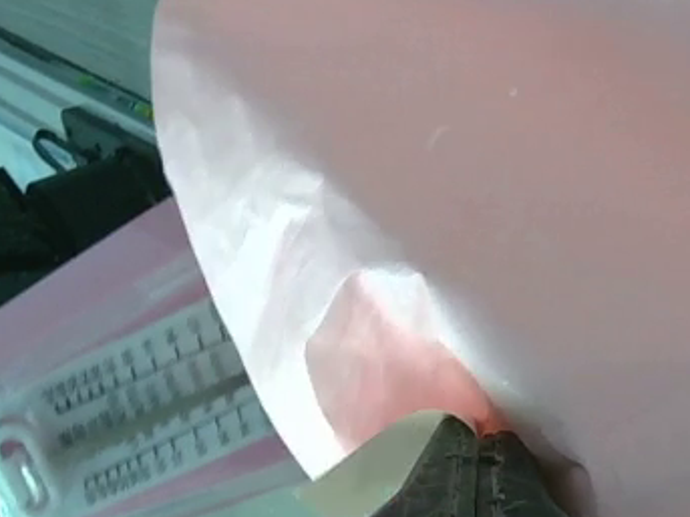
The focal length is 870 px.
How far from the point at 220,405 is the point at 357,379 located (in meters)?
0.04

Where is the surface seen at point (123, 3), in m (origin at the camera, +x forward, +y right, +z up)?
(0.511, -0.117, 0.137)

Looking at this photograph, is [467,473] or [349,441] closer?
[467,473]

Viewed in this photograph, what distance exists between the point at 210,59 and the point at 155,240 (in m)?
0.04

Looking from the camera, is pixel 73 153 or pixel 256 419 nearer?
pixel 256 419

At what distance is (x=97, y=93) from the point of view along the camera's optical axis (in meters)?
0.59

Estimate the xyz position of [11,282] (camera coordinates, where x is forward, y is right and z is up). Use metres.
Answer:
(0.473, -0.165, -0.014)

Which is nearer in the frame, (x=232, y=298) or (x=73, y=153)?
(x=232, y=298)

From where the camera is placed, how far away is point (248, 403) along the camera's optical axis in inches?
7.43

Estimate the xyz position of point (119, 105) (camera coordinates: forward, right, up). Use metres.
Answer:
(0.567, -0.133, 0.091)

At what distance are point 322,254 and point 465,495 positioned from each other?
65 mm

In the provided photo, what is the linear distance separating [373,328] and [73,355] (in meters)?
0.07

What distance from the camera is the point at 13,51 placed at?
690mm

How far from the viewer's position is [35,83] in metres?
0.66

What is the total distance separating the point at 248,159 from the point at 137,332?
0.04 meters

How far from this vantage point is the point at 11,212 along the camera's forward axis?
48.7 cm

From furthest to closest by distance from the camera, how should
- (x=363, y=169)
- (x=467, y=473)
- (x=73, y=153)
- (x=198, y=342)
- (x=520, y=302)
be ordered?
1. (x=73, y=153)
2. (x=198, y=342)
3. (x=363, y=169)
4. (x=520, y=302)
5. (x=467, y=473)

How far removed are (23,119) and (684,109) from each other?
0.59 meters

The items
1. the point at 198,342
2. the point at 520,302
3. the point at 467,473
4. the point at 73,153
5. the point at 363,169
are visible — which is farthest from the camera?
the point at 73,153

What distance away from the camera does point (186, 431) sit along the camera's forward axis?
0.19 meters

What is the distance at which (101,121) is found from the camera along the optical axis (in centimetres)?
58.7

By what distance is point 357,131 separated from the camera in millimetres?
173

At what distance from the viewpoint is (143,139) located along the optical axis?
54.9cm
